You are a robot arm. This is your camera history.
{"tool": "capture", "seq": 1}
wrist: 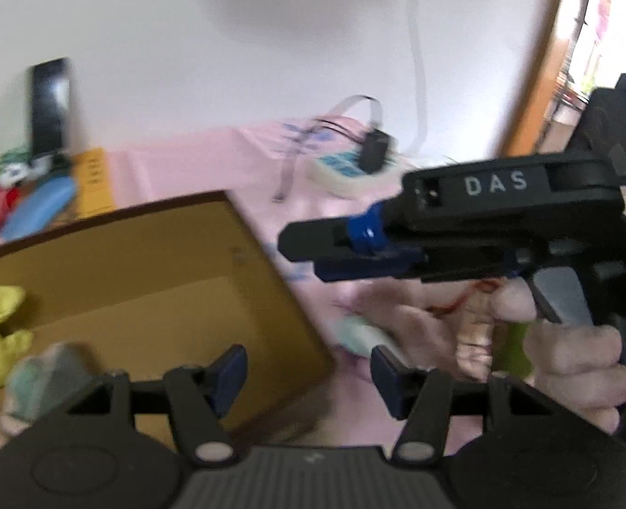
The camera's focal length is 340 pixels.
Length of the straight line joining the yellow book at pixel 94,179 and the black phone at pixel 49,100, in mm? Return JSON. {"result_mm": 166}
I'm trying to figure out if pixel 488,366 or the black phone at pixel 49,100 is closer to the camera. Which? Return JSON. {"result": "pixel 488,366"}
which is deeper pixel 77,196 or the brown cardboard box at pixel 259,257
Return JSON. {"result": "pixel 77,196"}
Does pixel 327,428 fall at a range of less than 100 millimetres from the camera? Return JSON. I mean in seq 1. {"result": false}
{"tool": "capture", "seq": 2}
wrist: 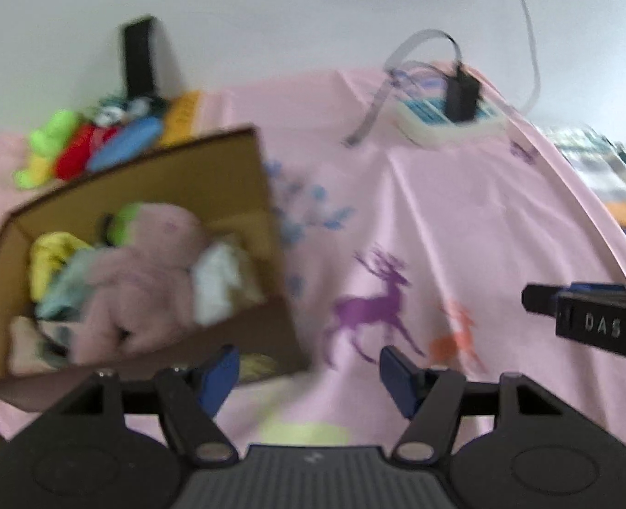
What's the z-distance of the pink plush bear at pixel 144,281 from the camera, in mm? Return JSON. {"result_mm": 238}
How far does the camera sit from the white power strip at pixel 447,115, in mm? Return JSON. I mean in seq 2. {"result_mm": 431}
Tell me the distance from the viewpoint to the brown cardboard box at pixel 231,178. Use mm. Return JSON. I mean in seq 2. {"result_mm": 344}
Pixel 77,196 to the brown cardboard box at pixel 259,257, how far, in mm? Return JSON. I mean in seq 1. {"result_mm": 369}
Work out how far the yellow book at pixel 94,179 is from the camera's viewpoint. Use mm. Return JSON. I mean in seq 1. {"result_mm": 467}
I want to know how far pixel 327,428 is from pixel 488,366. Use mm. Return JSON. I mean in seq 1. {"result_mm": 145}
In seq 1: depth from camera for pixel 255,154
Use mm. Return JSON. {"result_mm": 602}
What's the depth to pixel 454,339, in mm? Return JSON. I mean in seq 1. {"result_mm": 283}
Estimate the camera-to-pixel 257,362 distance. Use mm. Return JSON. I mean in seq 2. {"result_mm": 225}
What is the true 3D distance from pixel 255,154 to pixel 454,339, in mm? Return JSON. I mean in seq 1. {"result_mm": 471}
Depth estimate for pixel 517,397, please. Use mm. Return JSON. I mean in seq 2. {"result_mm": 78}
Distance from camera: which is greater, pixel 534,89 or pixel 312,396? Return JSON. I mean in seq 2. {"result": "pixel 534,89"}
